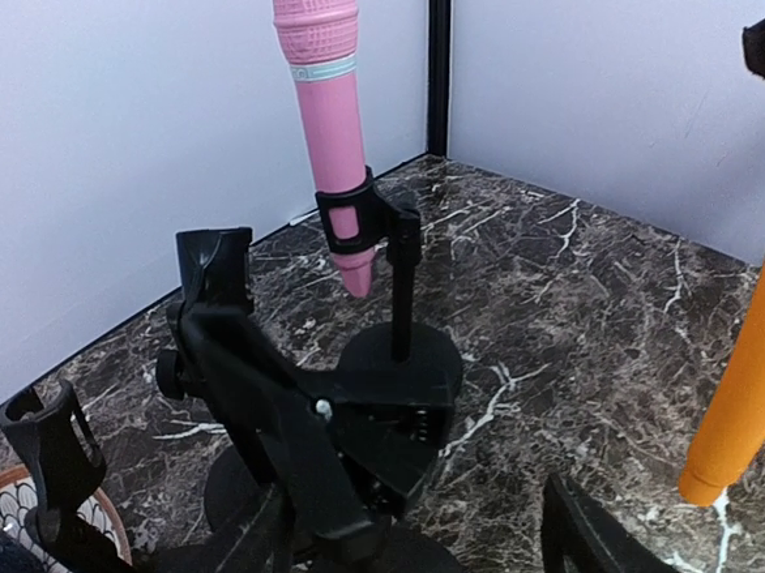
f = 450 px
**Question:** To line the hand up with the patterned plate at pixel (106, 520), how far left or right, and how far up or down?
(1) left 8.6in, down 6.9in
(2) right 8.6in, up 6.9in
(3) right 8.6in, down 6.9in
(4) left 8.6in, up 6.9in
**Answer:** (1) left 8.6in, down 6.9in

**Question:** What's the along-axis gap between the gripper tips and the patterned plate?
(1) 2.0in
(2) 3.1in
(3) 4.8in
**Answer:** (2) 3.1in

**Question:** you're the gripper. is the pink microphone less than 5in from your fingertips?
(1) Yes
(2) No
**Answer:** (2) No

